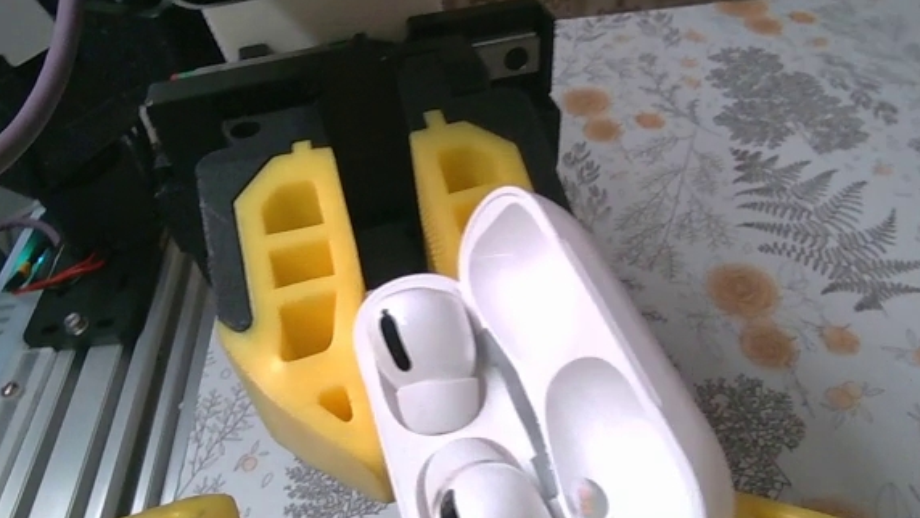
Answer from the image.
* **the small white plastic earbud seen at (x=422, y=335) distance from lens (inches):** 3.5
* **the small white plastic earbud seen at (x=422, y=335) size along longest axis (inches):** 0.8
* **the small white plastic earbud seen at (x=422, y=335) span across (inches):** 0.5
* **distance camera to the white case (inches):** 3.0
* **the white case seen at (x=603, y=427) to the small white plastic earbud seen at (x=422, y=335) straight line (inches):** 1.1
